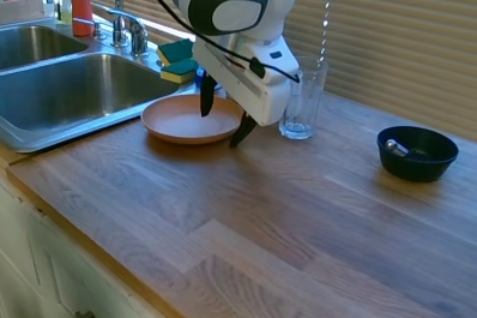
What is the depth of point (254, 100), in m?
0.717
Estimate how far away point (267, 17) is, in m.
0.631
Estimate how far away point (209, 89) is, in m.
0.811
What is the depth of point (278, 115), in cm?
71.3
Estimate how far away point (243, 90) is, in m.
0.729
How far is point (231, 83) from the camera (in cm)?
74.6
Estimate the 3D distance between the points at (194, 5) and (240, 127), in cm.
25.7
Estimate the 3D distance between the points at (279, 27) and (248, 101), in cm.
12.3
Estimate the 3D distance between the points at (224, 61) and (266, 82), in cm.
11.2
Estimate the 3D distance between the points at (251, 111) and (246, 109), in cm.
2.1
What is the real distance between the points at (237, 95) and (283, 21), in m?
0.139
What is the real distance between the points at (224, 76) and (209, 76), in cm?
5.2
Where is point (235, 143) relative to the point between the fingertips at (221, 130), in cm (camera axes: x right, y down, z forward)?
2.4, 2.6, -4.0
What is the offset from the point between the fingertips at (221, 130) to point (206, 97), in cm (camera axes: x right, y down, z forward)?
-2.5, -5.5, -1.8
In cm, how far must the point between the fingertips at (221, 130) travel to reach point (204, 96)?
6.6
